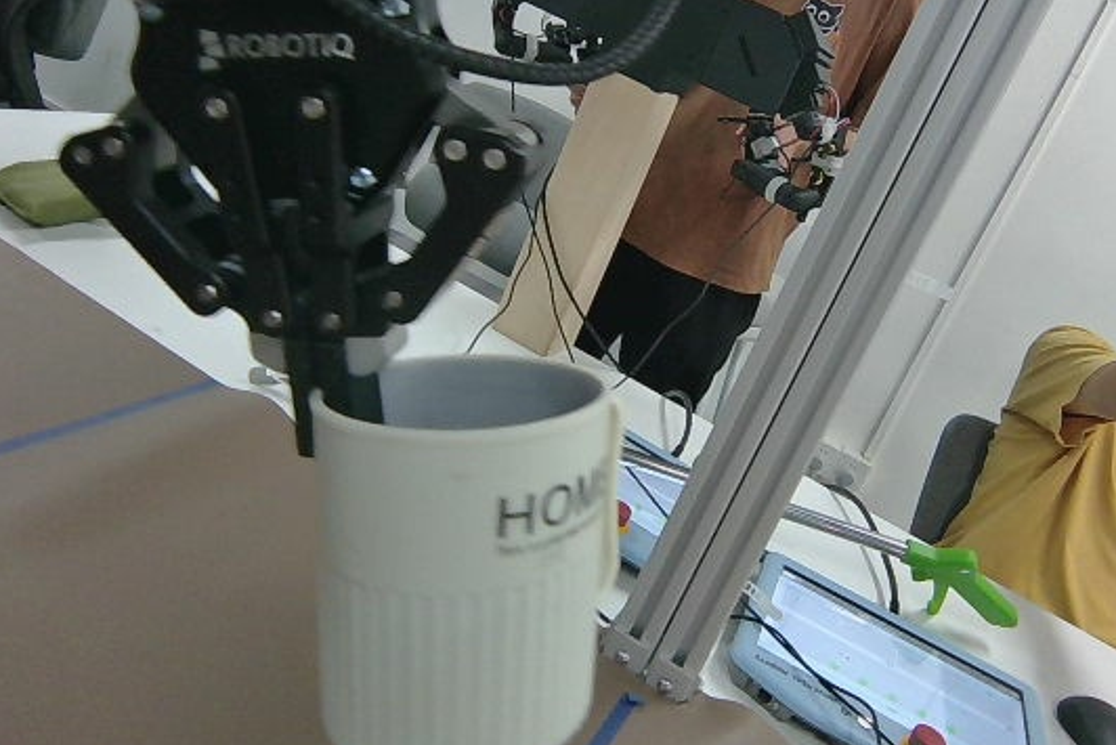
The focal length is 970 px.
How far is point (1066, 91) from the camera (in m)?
2.281
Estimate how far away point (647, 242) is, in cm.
166.4
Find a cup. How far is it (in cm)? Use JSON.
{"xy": [466, 506], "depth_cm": 26.1}
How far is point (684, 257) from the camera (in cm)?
165.2
